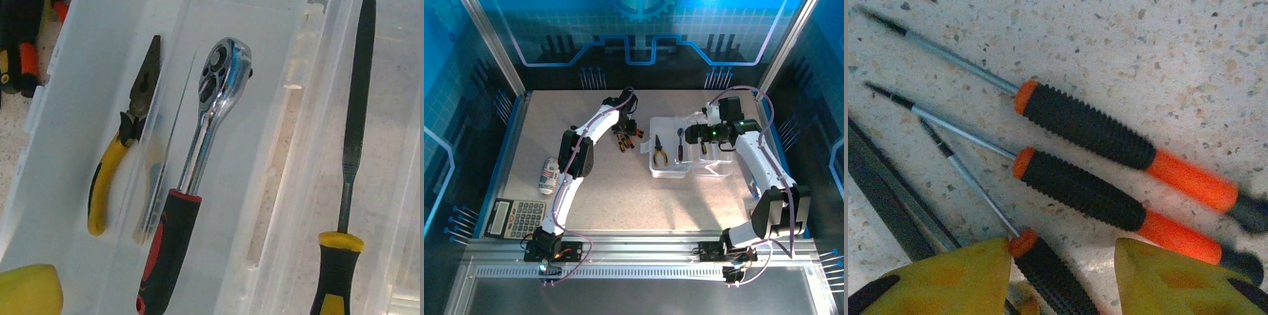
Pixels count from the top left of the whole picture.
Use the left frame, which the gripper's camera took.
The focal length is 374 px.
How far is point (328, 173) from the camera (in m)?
0.26
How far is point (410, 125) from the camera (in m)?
0.25
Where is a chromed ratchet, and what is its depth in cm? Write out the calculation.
Pixel: (210, 122)
Endpoints: (140, 313), (238, 40)
Size in the image = √((238 - 140)² + (313 - 40)²) = 290 px
Physical size ≈ 14.9 cm
Depth = focal length · physical size / size in the image = 374 · 14.9 / 290 = 19.2 cm
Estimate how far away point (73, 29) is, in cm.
24.5
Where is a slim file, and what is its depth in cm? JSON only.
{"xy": [358, 84], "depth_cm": 15.4}
